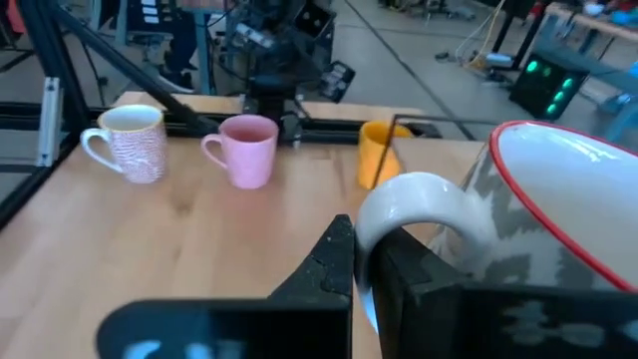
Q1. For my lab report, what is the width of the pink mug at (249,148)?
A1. around 4.3 inches

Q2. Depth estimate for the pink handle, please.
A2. around 20.1 inches

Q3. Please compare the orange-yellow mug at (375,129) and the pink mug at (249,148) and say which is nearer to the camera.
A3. the pink mug

